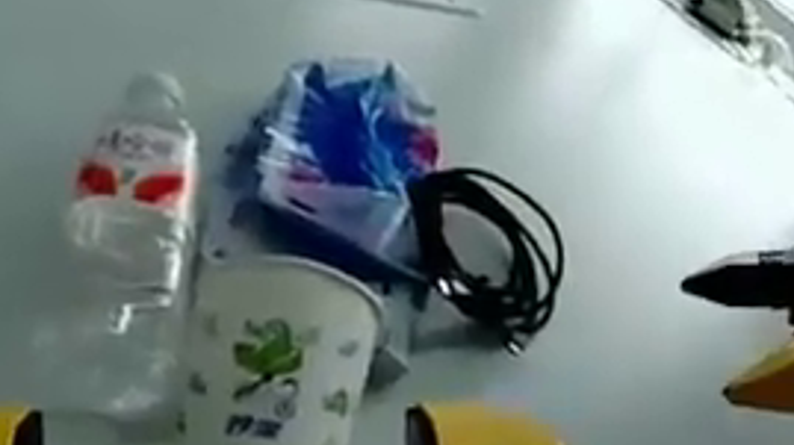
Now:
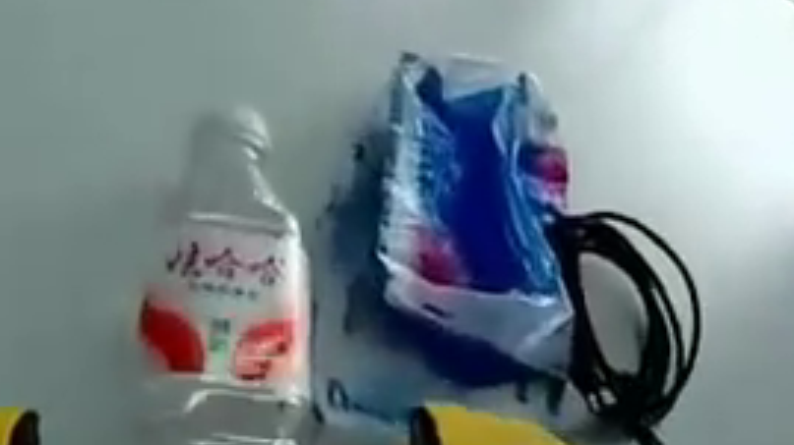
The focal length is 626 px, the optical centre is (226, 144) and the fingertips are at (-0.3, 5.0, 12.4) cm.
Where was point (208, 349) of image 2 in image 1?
[117, 182]
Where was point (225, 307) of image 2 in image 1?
[133, 163]
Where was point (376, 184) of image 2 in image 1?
[261, 132]
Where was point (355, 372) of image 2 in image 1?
[236, 246]
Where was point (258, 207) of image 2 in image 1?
[168, 121]
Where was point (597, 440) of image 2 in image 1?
[475, 346]
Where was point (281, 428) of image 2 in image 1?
[169, 253]
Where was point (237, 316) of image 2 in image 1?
[141, 168]
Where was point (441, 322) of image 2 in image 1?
[308, 218]
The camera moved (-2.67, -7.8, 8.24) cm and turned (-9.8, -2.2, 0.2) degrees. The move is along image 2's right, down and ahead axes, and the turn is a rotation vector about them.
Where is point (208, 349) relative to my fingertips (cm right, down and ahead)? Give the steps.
In image 1: (117, 182)
Lens distortion: small
With the camera's turn undone = (117, 182) rotated by (9.8, 2.2, -0.2) degrees = (141, 75)
Shift in y = 75 − 349 = -274 px
Pixels from centre = 75 − 144 = -69 px
Depth = (focal length × move down − pixels from centre × move ahead) ÷ shift = (626 × (-7.8) − (-69) × 8.24) ÷ (-274) = (-4882.8 − (-568.56)) ÷ (-274) = -4314.24 ÷ (-274) = 15.7 cm
Right of the camera ≈ -0.5 cm
Down from the camera ≈ 5.3 cm
From the fingertips = (right, down, depth) − fingertips = (-0.5, 5.3, 15.7) − (-0.3, 5.0, 12.4) = (-0.2, 0.3, 3.3) cm
Between the fingers? no
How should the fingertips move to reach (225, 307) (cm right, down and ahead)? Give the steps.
In image 1: (133, 163)
Lens distortion: small
With the camera's turn undone = (133, 163) rotated by (9.8, 2.2, -0.2) degrees = (157, 56)
Shift in y = 56 − 307 = -251 px
Pixels from centre = 56 − 144 = -88 px
Depth = (focal length × move down − pixels from centre × move ahead) ÷ shift = (626 × (-7.8) − (-88) × 8.24) ÷ (-251) = (-4882.8 − (-725.12)) ÷ (-251) = -4157.68 ÷ (-251) = 16.6 cm
Right of the camera = (x − centre x) × depth ÷ focal length = (225 − 226) × 16.6 ÷ 626 = 0.0 cm
Down from the camera = (y − centre y) × depth ÷ focal length = (307 − 144) × 16.6 ÷ 626 = 4.3 cm
From the fingertips = (right, down, depth) − fingertips = (0.0, 4.3, 16.6) − (-0.3, 5.0, 12.4) = (0.3, -0.7, 4.2) cm
Between the fingers? no
